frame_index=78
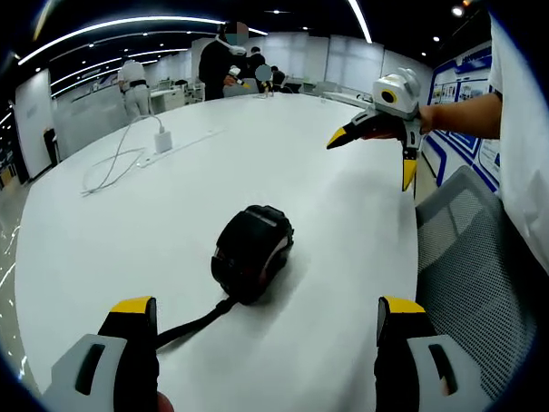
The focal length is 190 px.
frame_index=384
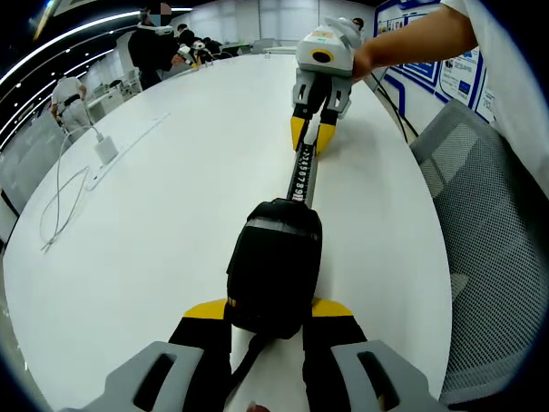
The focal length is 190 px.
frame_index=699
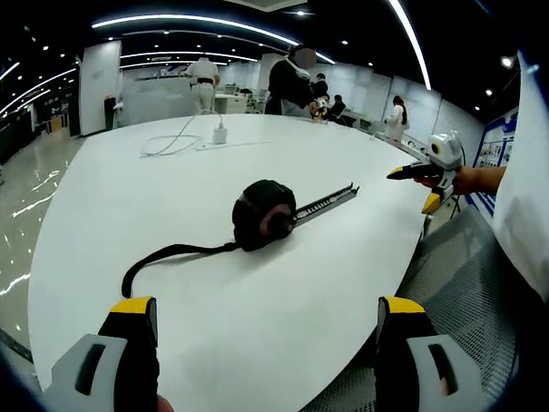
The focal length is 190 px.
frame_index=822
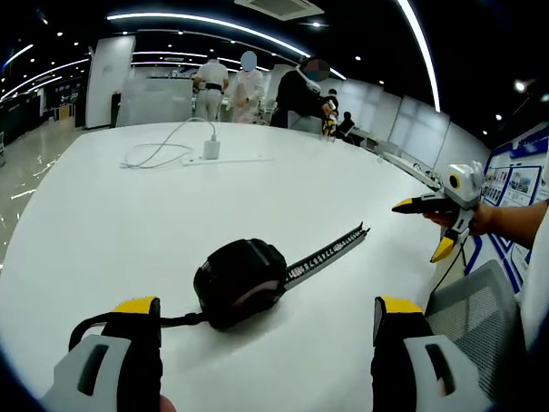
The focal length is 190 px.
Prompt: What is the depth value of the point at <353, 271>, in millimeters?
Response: about 272 mm

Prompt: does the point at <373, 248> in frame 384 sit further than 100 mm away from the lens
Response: yes

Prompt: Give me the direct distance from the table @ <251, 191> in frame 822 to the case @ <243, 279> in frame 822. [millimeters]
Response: about 289 mm

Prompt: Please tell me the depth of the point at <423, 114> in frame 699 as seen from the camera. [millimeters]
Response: about 3508 mm

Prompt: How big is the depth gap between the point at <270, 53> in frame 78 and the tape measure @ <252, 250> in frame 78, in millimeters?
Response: about 4472 mm

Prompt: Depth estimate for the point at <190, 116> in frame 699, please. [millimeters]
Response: about 965 mm

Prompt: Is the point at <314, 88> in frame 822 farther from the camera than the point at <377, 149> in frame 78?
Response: yes

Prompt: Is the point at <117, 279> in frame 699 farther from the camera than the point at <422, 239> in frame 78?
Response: no

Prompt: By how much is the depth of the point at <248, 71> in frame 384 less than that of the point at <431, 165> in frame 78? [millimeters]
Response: 1891 mm

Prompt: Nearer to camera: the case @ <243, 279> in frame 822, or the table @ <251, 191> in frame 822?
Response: the case

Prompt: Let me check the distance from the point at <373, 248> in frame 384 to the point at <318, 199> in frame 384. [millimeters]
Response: about 83 mm

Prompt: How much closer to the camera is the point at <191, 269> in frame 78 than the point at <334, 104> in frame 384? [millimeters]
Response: 31 mm

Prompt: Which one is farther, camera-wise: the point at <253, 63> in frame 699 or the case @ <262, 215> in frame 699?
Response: the point at <253, 63> in frame 699

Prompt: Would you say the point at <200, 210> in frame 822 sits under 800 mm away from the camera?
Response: yes

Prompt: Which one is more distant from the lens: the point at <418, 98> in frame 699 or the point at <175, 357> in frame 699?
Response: the point at <418, 98> in frame 699

